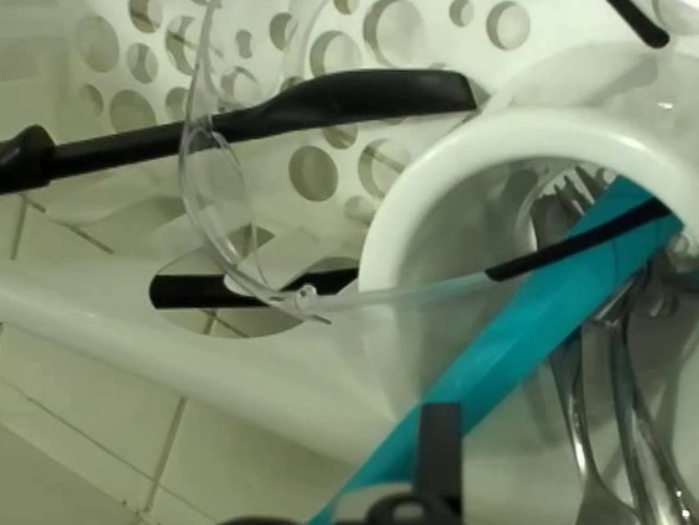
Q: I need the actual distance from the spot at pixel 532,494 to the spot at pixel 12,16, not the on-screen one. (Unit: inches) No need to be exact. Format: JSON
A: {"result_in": 11}
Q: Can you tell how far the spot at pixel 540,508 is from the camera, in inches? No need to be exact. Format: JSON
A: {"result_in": 11}
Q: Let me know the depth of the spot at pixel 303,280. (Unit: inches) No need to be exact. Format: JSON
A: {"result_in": 14}
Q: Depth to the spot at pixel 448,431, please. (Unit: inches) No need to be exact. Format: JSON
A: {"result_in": 6}
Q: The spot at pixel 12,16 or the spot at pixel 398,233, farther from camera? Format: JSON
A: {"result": "spot at pixel 12,16"}
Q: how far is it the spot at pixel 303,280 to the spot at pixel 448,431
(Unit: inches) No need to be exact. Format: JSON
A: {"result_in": 9}
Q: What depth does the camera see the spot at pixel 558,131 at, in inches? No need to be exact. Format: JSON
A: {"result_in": 9}
